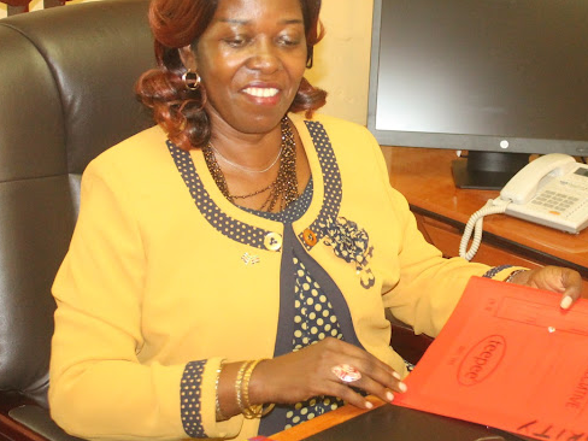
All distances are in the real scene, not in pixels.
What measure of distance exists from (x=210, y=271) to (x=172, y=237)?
71mm

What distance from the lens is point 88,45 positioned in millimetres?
1458

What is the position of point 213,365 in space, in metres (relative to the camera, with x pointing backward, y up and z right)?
(-1.19, -0.18, -0.10)

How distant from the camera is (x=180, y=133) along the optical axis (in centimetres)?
139

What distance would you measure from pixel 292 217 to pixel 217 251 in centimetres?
14

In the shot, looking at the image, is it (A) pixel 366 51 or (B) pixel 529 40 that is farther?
(A) pixel 366 51

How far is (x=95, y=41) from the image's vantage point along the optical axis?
1.47 metres

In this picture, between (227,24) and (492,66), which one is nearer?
(227,24)

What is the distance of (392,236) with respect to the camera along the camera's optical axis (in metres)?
1.52

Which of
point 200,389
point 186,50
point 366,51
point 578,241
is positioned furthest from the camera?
point 366,51

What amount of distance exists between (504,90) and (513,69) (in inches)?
2.1

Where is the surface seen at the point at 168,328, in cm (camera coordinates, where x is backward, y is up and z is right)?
(-133, -15, -18)

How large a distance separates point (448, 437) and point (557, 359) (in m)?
0.20

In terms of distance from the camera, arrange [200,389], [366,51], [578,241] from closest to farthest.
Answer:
1. [200,389]
2. [578,241]
3. [366,51]

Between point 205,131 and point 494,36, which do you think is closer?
point 205,131

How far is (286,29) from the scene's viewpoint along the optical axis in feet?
4.46

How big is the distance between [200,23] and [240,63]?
0.26 ft

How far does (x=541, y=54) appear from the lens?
82.1 inches

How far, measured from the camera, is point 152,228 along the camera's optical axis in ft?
4.33

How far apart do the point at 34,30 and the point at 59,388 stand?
0.54m

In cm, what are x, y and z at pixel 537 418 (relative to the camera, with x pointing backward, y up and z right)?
(-108, -23, 28)

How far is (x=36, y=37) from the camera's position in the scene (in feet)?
4.68

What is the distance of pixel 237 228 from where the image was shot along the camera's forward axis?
137 cm
